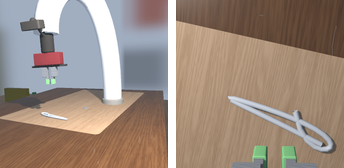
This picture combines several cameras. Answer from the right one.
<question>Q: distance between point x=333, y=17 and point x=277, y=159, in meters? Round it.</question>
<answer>About 0.17 m, straight-line.</answer>
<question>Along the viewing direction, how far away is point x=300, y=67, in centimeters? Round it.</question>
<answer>Roughly 27 cm from the viewpoint.</answer>
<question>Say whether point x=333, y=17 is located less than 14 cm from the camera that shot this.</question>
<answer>Nope.</answer>
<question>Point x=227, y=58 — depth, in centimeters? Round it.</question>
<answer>Roughly 27 cm.</answer>
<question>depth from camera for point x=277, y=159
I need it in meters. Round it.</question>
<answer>Depth: 0.29 m.</answer>
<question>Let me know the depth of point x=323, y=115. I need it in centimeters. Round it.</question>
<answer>Maybe 27 cm.</answer>
